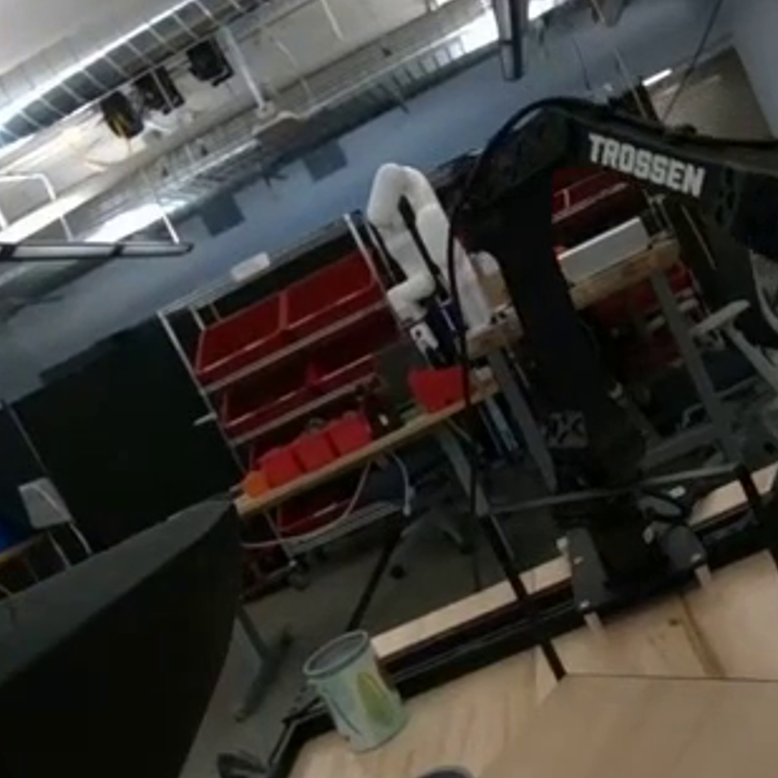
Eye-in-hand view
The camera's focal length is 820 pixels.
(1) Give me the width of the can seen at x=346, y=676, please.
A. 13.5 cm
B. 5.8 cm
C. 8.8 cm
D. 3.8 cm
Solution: B. 5.8 cm
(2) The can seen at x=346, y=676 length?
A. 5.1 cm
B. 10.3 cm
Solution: B. 10.3 cm
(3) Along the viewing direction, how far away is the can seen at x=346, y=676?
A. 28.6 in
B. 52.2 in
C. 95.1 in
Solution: A. 28.6 in
